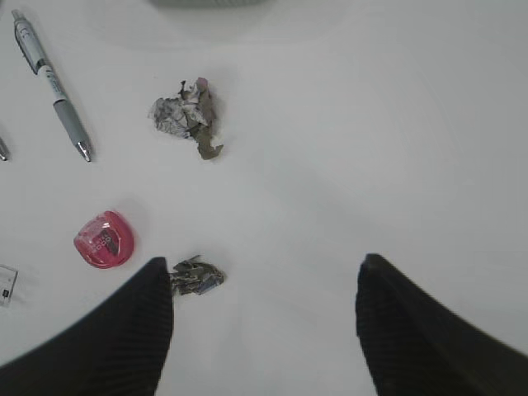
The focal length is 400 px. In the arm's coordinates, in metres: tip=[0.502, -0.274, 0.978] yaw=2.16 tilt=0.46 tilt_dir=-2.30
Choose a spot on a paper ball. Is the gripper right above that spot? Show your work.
Paper ball: at (195, 276)
Going straight down, the gripper lands at: (288, 220)
Gap right in the picture ≈ -0.068 m
Gap up in the picture ≈ -0.040 m
Picture right, in the arm's axes = (cos(yaw), sin(yaw)) = (cos(2.16), sin(2.16)) = (-0.556, 0.831)
Picture up, in the arm's axes = (-sin(yaw), cos(yaw)) = (-0.831, -0.556)
Move = gap right × picture right + gap up × picture up = -0.068 × (-0.556, 0.831) + (-0.040) × (-0.831, -0.556) = (0.071, -0.034) m
Goal = tip + move = (0.502, -0.274) + (0.071, -0.034) = (0.573, -0.308) m
Length of the move = √(0.071² + (-0.034)²) = 0.079 m
Lined up (within 0.02 m)? 0.079 ≥ 0.02, so no
